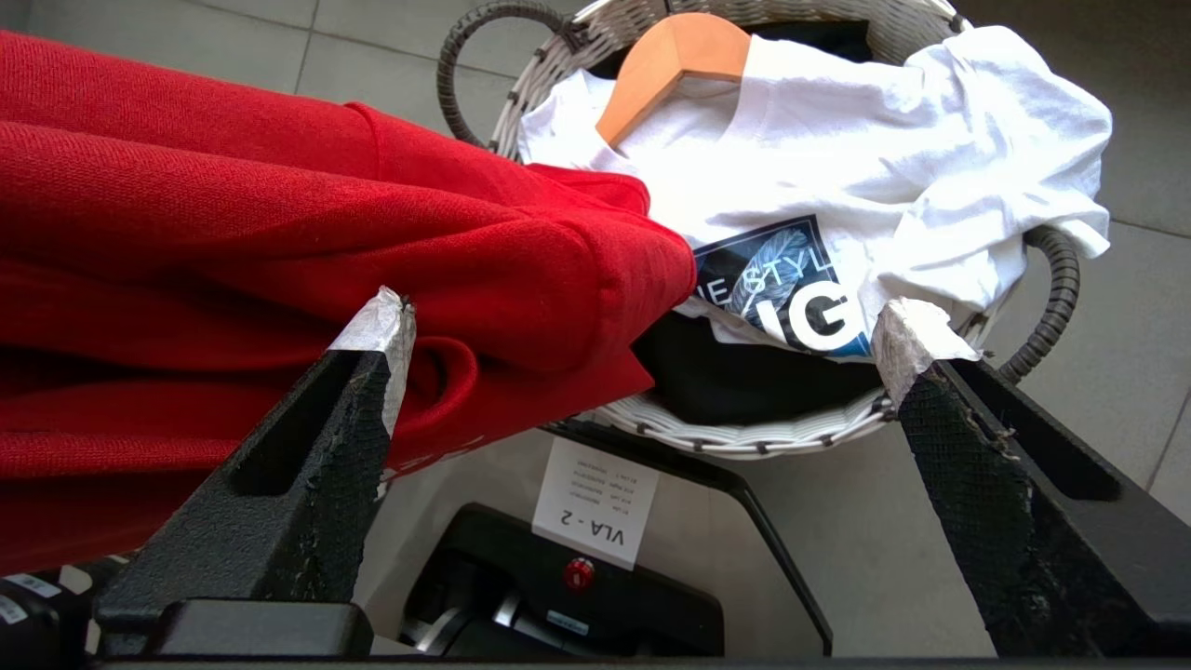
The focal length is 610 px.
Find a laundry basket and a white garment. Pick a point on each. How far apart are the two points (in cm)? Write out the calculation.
Laundry basket: pixel (816, 429), depth ≈ 42.9 cm
White garment: pixel (866, 175), depth ≈ 38.8 cm
Offset across the image ≈ 17.1 cm
Depth offset = 42.9 - 38.8 = 4.1 cm
Straight-line distance = √(offset across the image² + depth offset²) = √(17.1² + 4.1²) = 17.6 cm
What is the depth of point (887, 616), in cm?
72.0
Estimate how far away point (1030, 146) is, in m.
0.356
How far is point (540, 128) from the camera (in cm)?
48.4
